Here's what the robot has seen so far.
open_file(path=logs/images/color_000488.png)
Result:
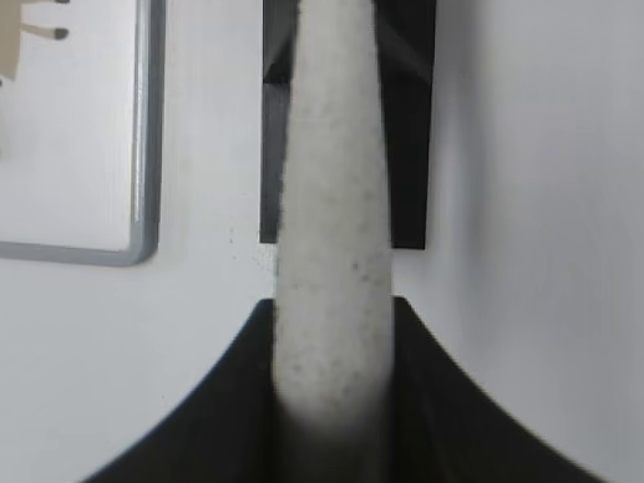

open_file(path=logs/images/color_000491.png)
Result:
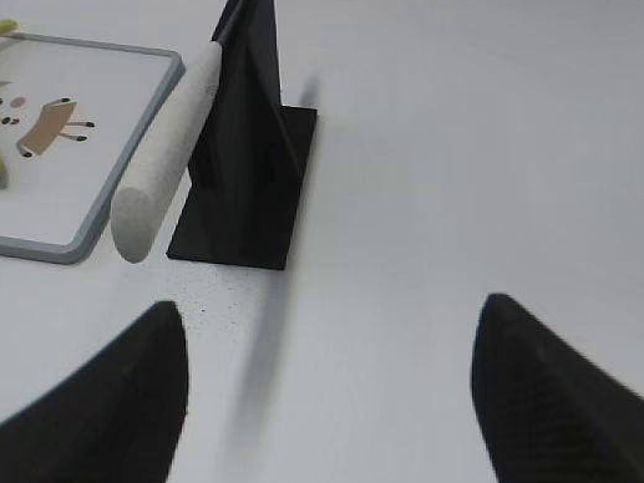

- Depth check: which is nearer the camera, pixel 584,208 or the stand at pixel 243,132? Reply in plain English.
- Between pixel 584,208 and the stand at pixel 243,132, the one closer to the camera is the stand at pixel 243,132.
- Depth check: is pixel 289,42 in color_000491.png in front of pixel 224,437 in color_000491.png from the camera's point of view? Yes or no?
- no
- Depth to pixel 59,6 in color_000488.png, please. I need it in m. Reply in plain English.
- The depth of pixel 59,6 in color_000488.png is 0.284 m.
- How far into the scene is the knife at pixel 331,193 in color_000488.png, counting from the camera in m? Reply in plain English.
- The knife at pixel 331,193 in color_000488.png appears at a camera distance of 0.088 m.
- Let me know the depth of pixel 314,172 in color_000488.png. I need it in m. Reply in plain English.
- The distance between the camera and pixel 314,172 in color_000488.png comes out to 0.089 m.
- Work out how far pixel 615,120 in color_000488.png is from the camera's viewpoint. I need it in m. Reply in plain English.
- Relative to the camera, pixel 615,120 in color_000488.png sits at a depth of 0.281 m.
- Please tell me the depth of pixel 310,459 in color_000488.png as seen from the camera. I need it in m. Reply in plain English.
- Pixel 310,459 in color_000488.png has a depth from the camera of 0.084 m.
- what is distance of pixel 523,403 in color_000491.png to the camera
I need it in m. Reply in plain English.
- The distance between the lens and pixel 523,403 in color_000491.png is 0.097 m.
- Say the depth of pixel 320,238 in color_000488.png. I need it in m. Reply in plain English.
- The range from the camera to pixel 320,238 in color_000488.png is 0.087 m.
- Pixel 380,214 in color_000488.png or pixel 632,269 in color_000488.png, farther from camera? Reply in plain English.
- Of pixel 380,214 in color_000488.png and pixel 632,269 in color_000488.png, the one with the larger depth is pixel 632,269 in color_000488.png.
